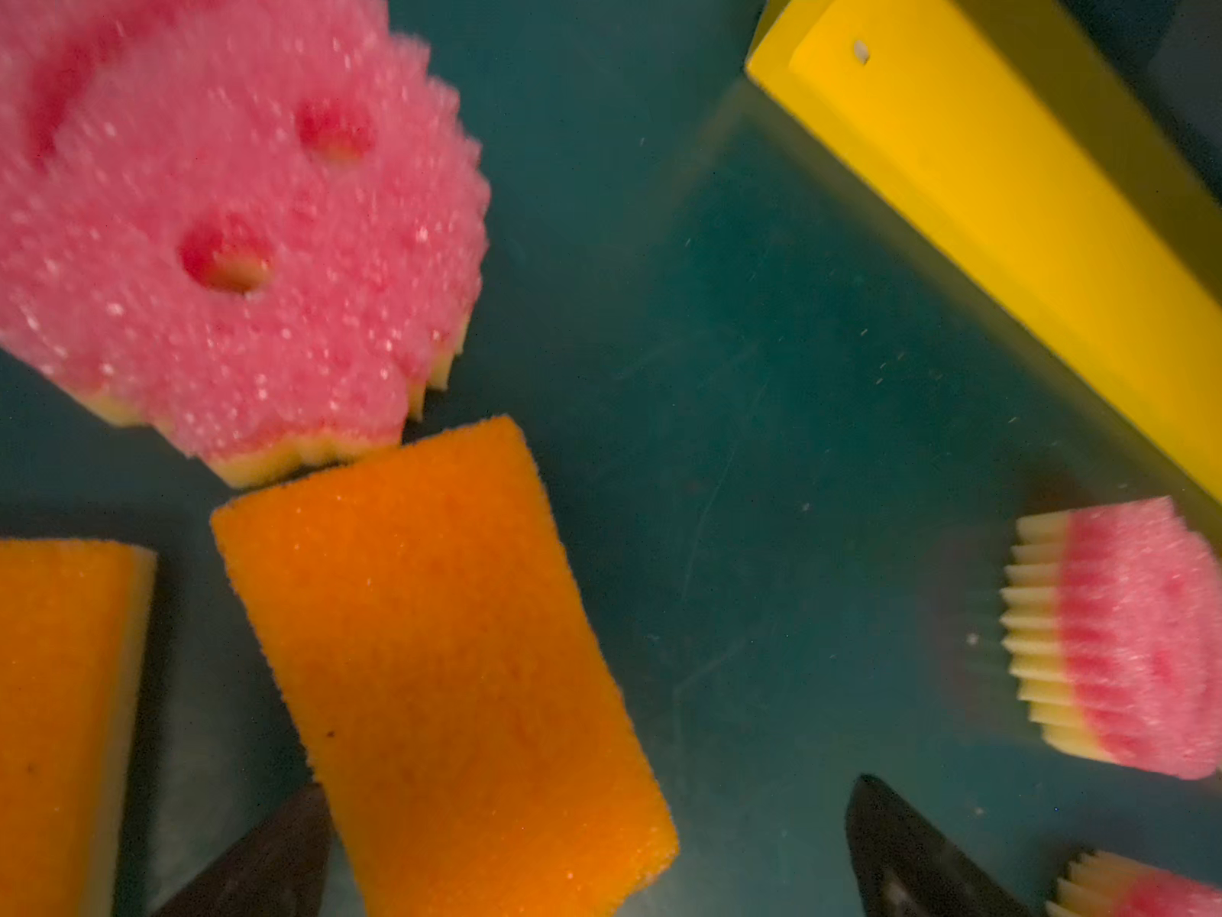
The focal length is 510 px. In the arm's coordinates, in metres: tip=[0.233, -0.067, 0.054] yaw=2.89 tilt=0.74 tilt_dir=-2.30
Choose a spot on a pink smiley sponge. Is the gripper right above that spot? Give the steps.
Pink smiley sponge: at (1120, 619)
Spot straight below the gripper: (549, 775)
Error right in the image ≈ 0.217 m
Error up in the image ≈ 0.028 m
Image right, in the arm's axes = (cos(yaw), sin(yaw)) = (cos(2.89), sin(2.89)) = (-0.969, 0.249)
Image up, in the arm's axes = (-sin(yaw), cos(yaw)) = (-0.249, -0.969)
Move = error right * image right + error up * image up = 0.217 * (-0.969, 0.249) + 0.028 * (-0.249, -0.969) = (-0.217, 0.027) m
Target = tip + move = (0.233, -0.067) + (-0.217, 0.027) = (0.016, -0.040) m
Distance to move = sqrt((-0.217)^2 + 0.027^2) = 0.219 m
Lined up (within 0.02 m)? 0.219 >= 0.02, so no
